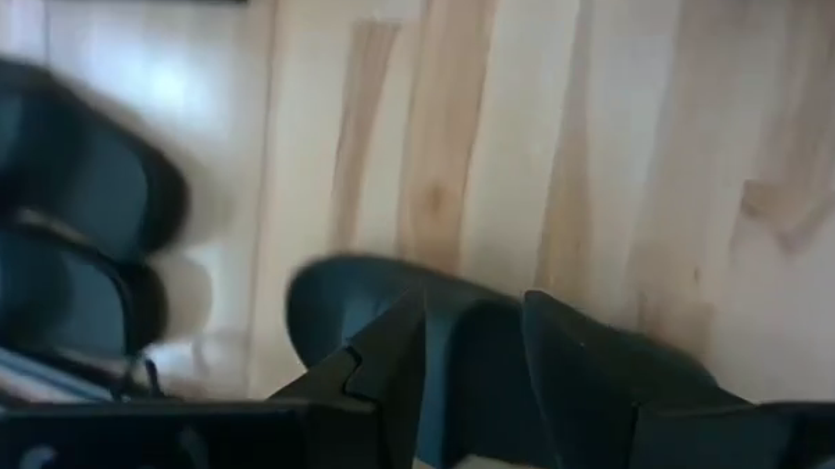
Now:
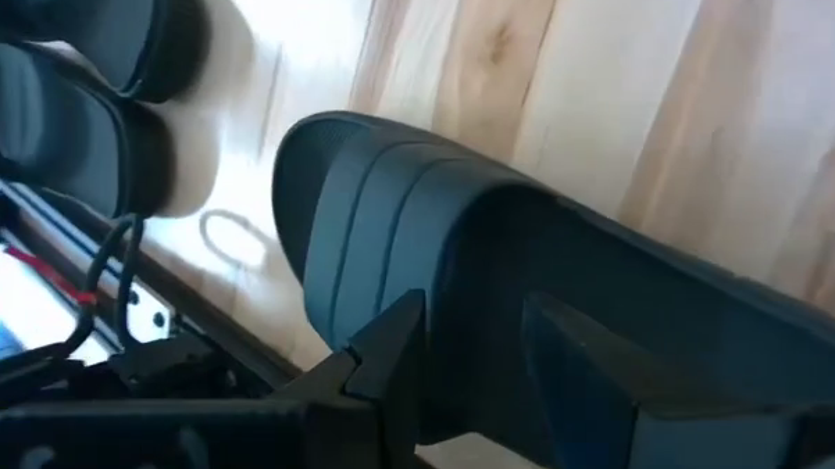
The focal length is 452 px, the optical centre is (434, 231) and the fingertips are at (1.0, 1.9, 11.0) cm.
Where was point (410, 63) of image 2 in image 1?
[372, 214]
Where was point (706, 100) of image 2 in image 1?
[566, 228]
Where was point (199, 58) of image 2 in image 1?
[182, 215]
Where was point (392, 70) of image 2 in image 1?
[359, 220]
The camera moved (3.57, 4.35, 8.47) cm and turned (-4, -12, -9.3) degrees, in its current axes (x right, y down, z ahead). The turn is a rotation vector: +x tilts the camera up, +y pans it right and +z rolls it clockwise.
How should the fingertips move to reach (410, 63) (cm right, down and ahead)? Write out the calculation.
Match in image 1: (372, 214)
Lens distortion: small
With the camera's turn undone = (372, 214) rotated by (4, 12, 9.3) degrees = (473, 180)
Parallax in y = 180 − 63 = 117 px
Pixels from centre = 180 − 231 = -51 px
Depth = (focal length × move down − pixels from centre × move ahead) / parallax = (452 × 4.35 − (-51) × 8.47) / 117 = (1966.2 − (-431.97)) / 117 = 2398.17 / 117 = 20.5 cm
Right of the camera = (x − centre x) × depth / focal length = (410 − 434) × 20.5 / 452 = -1.1 cm
Down from the camera = (y − centre y) × depth / focal length = (63 − 231) × 20.5 / 452 = -7.6 cm
Offset = (right, down, depth) − fingertips = (-1.1, -7.6, 20.5) − (1.0, 1.9, 11.0) = (-2.1, -9.5, 9.5) cm
If I closed now, would that point be between the fingertips? no
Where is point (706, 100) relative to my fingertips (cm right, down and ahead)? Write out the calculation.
Match in image 1: (566, 228)
Lens distortion: small
With the camera's turn undone = (566, 228) rotated by (4, 12, 9.3) degrees = (678, 226)
Parallax in y = 226 − 100 = 126 px
Pixels from centre = 226 − 231 = -5 px
Depth = (focal length × move down − pixels from centre × move ahead) / parallax = (452 × 4.35 − (-5) × 8.47) / 126 = (1966.2 − (-42.35)) / 126 = 2008.55 / 126 = 15.9 cm
Right of the camera = (x − centre x) × depth / focal length = (706 − 434) × 15.9 / 452 = 9.6 cm
Down from the camera = (y − centre y) × depth / focal length = (100 − 231) × 15.9 / 452 = -4.6 cm
Offset = (right, down, depth) − fingertips = (9.6, -4.6, 15.9) − (1.0, 1.9, 11.0) = (8.6, -6.5, 4.9) cm
If I closed now, would that point be between the fingertips? no
